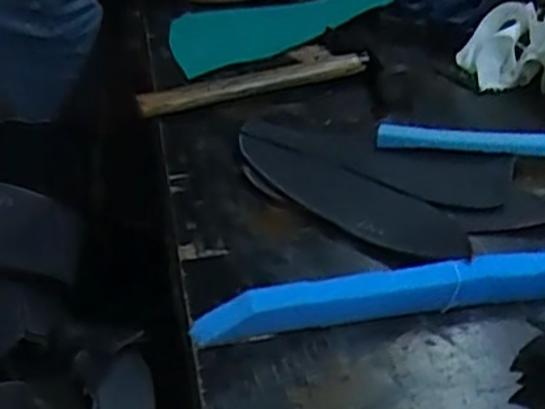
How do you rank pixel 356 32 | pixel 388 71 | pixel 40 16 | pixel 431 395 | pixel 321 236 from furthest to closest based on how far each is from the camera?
pixel 40 16 > pixel 356 32 > pixel 388 71 > pixel 321 236 > pixel 431 395

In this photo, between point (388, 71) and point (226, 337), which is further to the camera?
point (388, 71)

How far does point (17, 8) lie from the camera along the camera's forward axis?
3.234 feet

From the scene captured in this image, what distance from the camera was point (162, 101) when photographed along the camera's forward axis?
666 millimetres

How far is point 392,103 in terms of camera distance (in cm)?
64.3

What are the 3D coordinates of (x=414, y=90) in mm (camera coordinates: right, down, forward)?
(118, -96, 653)

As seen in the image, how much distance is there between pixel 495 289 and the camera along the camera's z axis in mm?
482

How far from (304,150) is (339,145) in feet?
0.094

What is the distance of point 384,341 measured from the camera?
0.470m

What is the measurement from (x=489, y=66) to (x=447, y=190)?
0.160 m

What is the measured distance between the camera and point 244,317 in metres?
0.461

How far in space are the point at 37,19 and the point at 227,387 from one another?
72.7 cm

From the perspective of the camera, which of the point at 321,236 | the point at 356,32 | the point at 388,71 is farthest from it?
the point at 356,32

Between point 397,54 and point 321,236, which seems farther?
point 397,54

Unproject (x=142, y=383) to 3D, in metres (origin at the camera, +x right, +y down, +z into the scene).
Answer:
(-0.087, 0.119, 0.499)

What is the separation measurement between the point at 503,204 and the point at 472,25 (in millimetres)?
200

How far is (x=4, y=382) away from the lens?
1.826 feet

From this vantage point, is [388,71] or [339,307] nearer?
[339,307]

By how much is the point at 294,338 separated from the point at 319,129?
0.720 ft

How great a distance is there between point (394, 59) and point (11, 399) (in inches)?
16.78

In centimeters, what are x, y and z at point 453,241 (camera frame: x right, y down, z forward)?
(12.1, 2.5, 52.4)

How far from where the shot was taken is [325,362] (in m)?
0.459

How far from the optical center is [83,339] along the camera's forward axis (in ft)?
1.625
